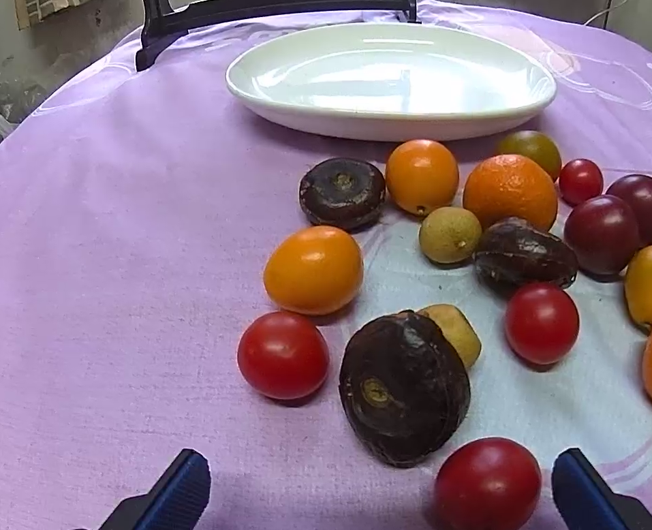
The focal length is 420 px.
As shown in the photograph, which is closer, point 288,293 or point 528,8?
point 288,293

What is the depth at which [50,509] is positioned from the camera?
11.6 centimetres

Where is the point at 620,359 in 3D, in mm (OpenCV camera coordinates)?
(123, 36, 142)

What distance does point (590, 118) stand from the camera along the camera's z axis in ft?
0.988

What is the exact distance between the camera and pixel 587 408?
0.421 feet

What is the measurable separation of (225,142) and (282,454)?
0.710ft

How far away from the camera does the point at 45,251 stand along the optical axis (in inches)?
8.60

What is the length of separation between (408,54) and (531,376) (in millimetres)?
350

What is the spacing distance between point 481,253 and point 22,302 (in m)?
0.237

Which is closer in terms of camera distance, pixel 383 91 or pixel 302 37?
pixel 383 91

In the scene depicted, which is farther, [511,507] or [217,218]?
[217,218]

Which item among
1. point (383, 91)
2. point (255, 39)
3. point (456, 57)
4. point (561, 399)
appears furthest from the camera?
point (255, 39)

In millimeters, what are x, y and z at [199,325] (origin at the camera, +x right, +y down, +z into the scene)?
(-53, 24, 170)

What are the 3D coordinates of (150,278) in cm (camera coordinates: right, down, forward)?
(-8.6, 0.4, 19.2)

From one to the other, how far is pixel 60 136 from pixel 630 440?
1.528 ft

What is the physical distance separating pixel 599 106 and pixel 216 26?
0.518 meters

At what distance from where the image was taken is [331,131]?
240 millimetres

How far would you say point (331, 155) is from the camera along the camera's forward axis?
25.2 cm

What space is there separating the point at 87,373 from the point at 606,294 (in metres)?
0.240

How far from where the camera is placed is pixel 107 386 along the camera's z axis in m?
0.153

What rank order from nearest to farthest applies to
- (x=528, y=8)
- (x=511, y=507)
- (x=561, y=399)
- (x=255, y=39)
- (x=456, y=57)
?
(x=511, y=507), (x=561, y=399), (x=456, y=57), (x=255, y=39), (x=528, y=8)

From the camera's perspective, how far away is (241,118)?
0.988 feet

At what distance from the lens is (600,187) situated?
0.202 meters
